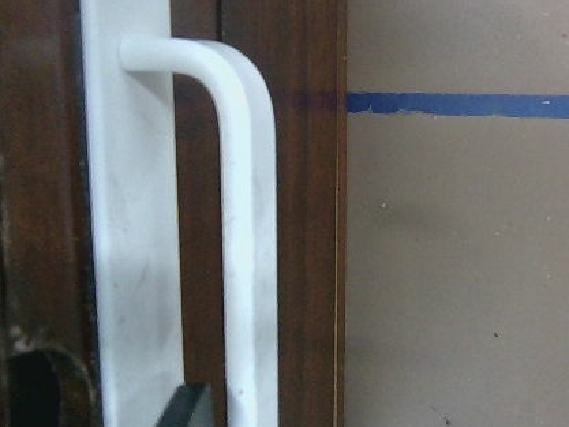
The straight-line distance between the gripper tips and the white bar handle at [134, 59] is 10.3 cm.
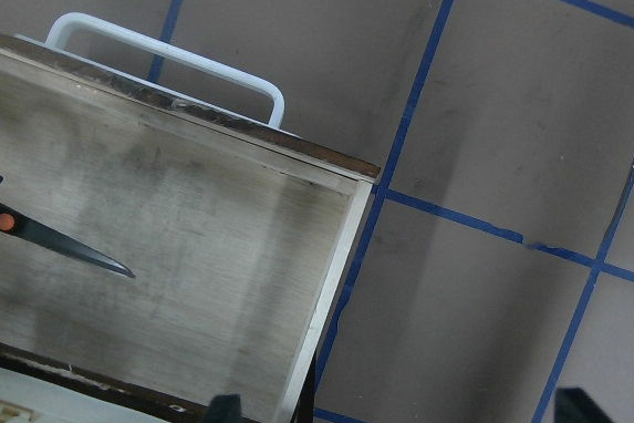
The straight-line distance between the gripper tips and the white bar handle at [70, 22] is 33.6 cm.
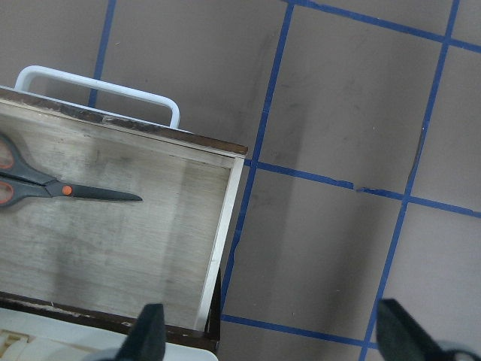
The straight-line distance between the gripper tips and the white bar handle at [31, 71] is 33.8 cm.
